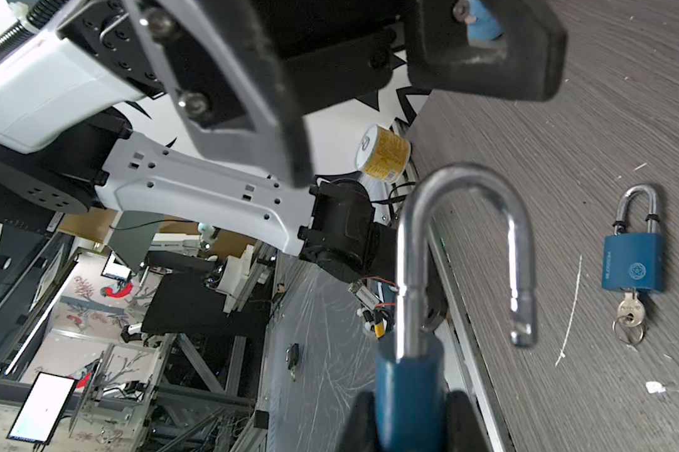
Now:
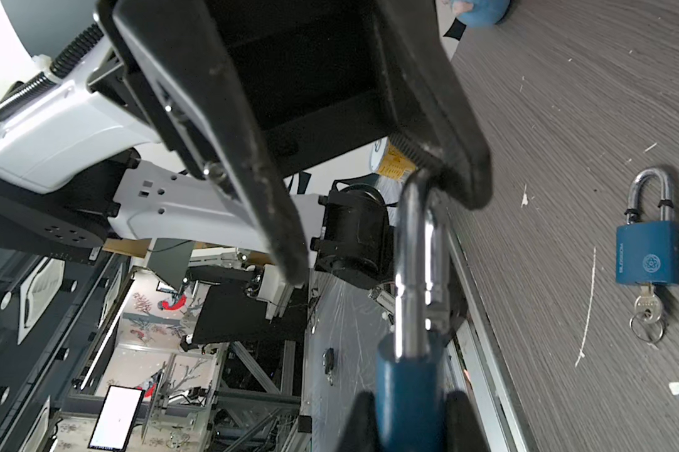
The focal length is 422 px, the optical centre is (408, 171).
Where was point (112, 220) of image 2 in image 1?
[99, 189]
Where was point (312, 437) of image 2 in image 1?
[267, 434]
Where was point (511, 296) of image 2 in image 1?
[493, 298]
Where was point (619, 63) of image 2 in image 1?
[614, 87]
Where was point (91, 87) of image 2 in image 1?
moved
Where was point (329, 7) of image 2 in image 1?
moved
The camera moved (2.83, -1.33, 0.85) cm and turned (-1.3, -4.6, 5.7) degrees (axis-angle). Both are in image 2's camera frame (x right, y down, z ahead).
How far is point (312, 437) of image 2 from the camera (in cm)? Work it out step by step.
Same point in image 1: (267, 434)
Lens distortion: small, but non-square pixels can throw off triangulation
Estimated depth ~ 74.4 cm
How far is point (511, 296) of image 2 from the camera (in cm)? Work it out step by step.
Same point in image 1: (493, 298)
Lens distortion: small, but non-square pixels can throw off triangulation
Estimated depth ~ 37.6 cm
